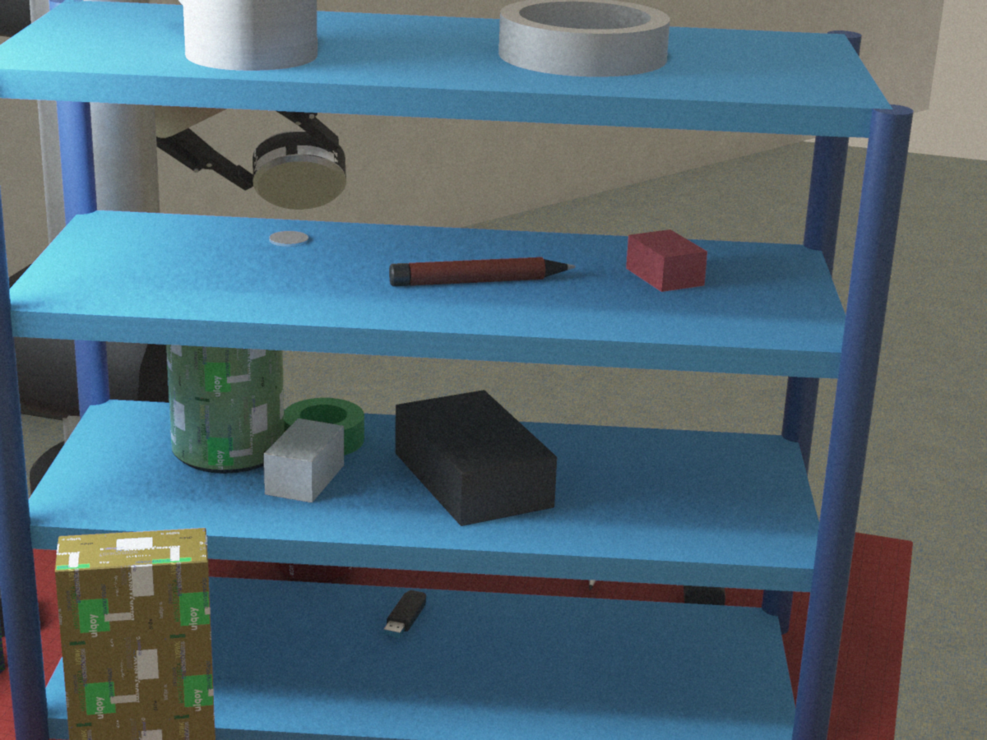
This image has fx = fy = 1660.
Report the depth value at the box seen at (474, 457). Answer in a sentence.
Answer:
The estimated depth of the box seen at (474, 457) from the camera is 102.7 centimetres.
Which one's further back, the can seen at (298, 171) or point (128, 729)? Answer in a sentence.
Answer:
Between the can seen at (298, 171) and point (128, 729), the one lying at greater depth is the can seen at (298, 171).
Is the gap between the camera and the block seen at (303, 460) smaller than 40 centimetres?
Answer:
Nope.
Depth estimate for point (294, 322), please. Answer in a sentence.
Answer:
Seen from the camera, point (294, 322) lies at a depth of 94.7 centimetres.
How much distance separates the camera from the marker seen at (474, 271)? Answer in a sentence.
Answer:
Seen from the camera, the marker seen at (474, 271) lies at a depth of 100.6 centimetres.
